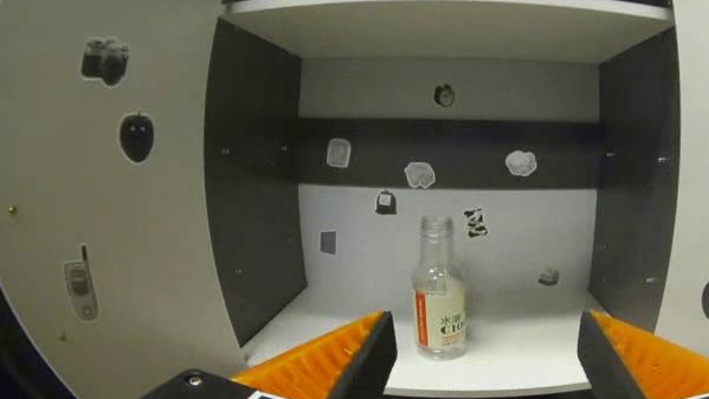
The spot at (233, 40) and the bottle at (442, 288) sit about 386 millimetres from each other.
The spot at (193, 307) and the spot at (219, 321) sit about 49 millimetres from each other.
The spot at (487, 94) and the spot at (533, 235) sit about 261 millimetres from each other.
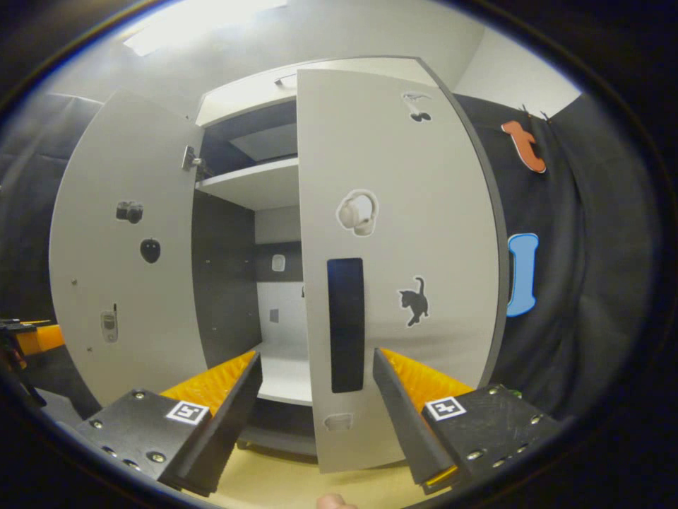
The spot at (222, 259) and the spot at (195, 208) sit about 163 millimetres from each other.
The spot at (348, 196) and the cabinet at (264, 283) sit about 485 millimetres from each other.
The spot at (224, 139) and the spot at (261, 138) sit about 96 millimetres from each other.
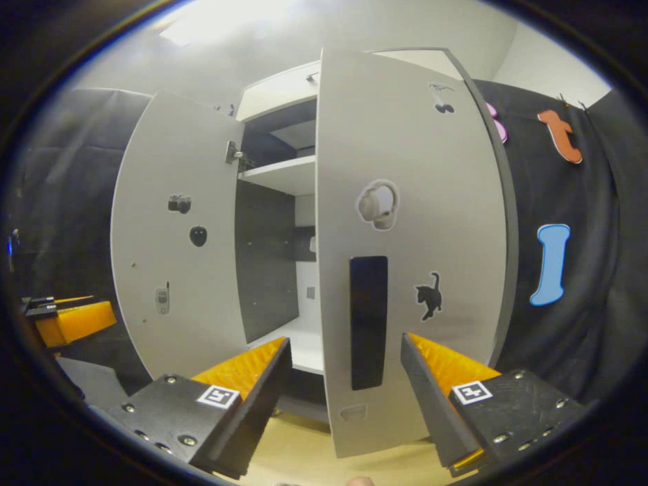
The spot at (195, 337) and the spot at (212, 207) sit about 304 millimetres from each other.
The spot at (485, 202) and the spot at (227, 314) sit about 545 millimetres from each other.
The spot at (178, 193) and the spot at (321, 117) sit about 302 millimetres from each other.
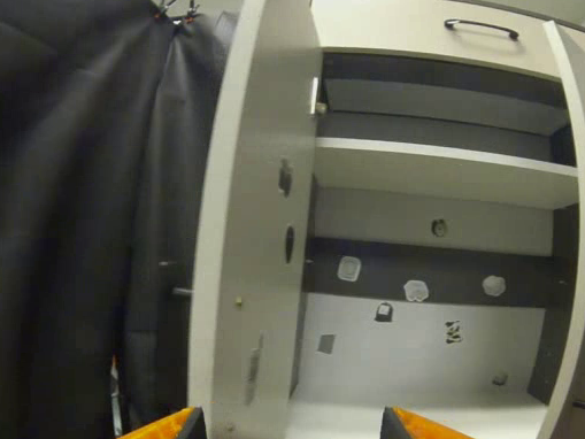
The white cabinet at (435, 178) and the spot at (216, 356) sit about 483 millimetres from each other.
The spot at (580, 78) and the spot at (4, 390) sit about 1036 millimetres from each other.
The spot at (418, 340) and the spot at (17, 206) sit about 749 millimetres from each other.
